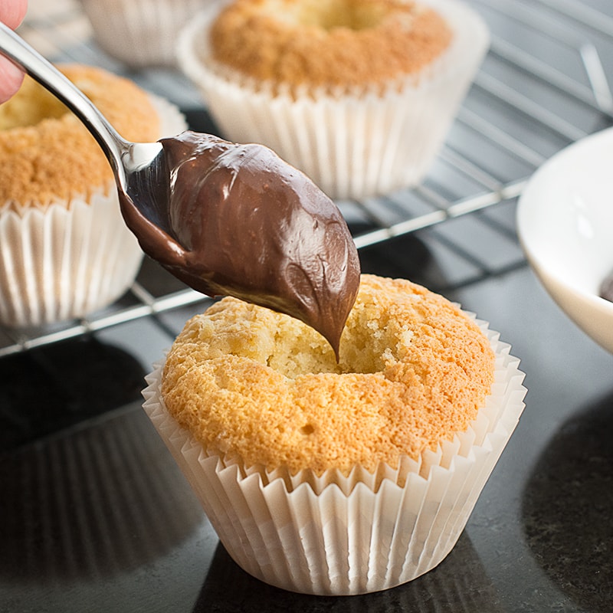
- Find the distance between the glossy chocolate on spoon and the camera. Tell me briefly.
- It's roughly 273 millimeters from the lens.
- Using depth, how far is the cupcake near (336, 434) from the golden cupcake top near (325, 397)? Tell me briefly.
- approx 8 millimeters
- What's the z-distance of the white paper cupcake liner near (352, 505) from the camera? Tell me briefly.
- 270 millimeters or so.
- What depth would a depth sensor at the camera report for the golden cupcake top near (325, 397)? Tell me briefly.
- 273 millimeters, roughly.
